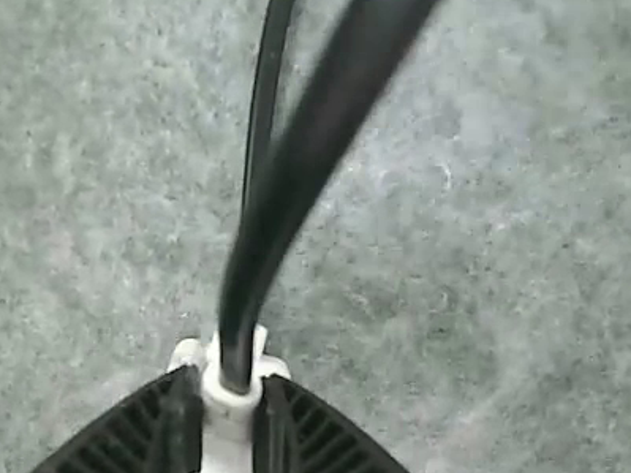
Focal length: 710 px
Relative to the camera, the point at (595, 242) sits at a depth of 6.9 in.
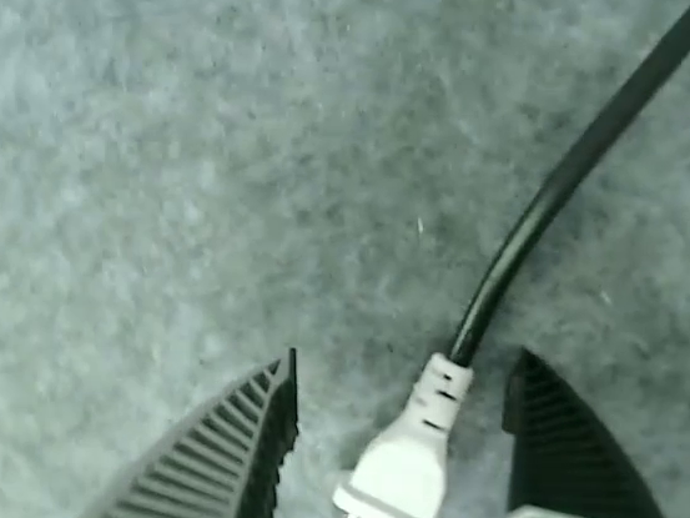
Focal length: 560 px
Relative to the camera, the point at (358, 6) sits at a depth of 4.8 in.
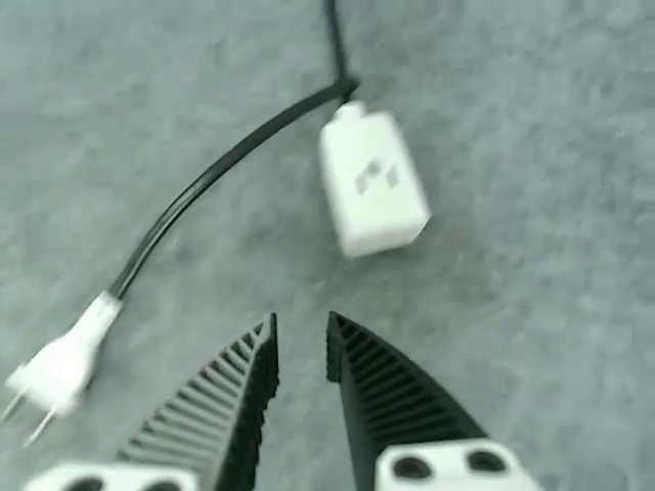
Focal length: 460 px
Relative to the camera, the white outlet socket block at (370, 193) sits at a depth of 6.5 in.
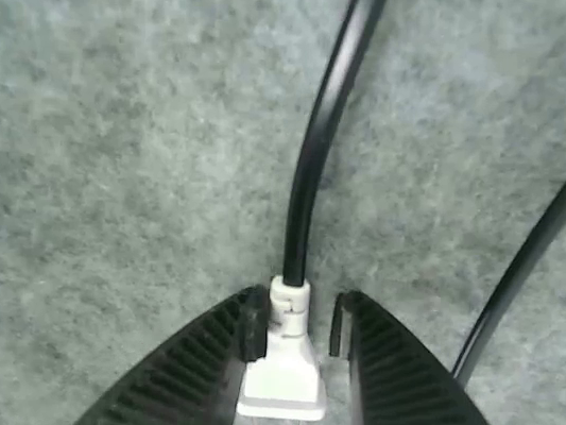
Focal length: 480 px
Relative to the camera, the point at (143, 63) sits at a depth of 3.7 in.
